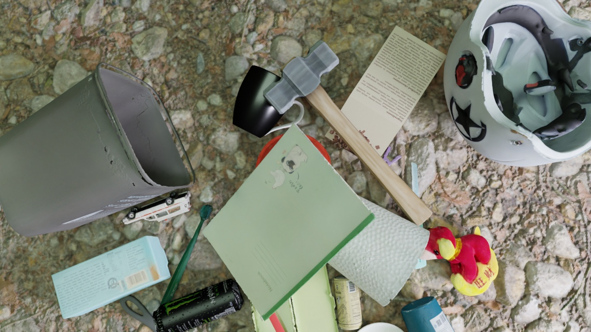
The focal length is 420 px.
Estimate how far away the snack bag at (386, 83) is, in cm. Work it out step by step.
Opposite edges: (422, 41), (361, 133)
True size ≈ 18.3 cm
Size in pixels = sqrt((422 - 361)^2 + (133 - 41)^2) = 110 px
Depth = focal length * true size / size in pixels = 420 * 18.3 / 110 = 69.9 cm
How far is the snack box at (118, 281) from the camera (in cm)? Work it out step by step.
Opposite edges: (57, 299), (165, 253)
True size ≈ 19.2 cm
Size in pixels = sqrt((165 - 57)^2 + (299 - 253)^2) = 117 px
Depth = focal length * true size / size in pixels = 420 * 19.2 / 117 = 68.9 cm
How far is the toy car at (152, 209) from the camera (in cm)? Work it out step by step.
Opposite edges: (122, 221), (191, 196)
True size ≈ 12.3 cm
Size in pixels = sqrt((191 - 122)^2 + (221 - 196)^2) = 73 px
Depth = focal length * true size / size in pixels = 420 * 12.3 / 73 = 70.8 cm
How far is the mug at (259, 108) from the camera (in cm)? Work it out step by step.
Opposite edges: (274, 74), (246, 131)
True size ≈ 10.7 cm
Size in pixels = sqrt((274 - 246)^2 + (131 - 74)^2) = 64 px
Depth = focal length * true size / size in pixels = 420 * 10.7 / 64 = 70.2 cm
